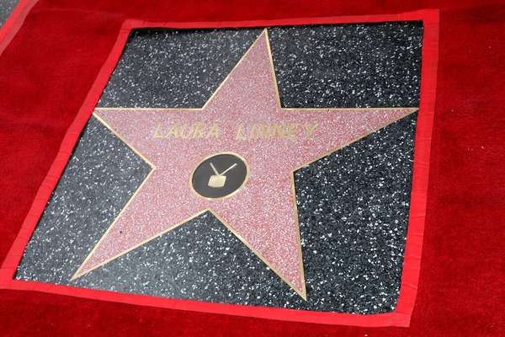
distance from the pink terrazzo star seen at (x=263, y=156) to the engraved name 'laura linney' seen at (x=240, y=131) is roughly 0.10 m
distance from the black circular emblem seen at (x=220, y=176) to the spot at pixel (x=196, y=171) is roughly 0.06 m
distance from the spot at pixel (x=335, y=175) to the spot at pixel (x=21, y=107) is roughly 0.84 m
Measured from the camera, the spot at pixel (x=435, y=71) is 1.71 m away.
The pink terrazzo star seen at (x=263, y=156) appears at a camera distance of 1.68 m.
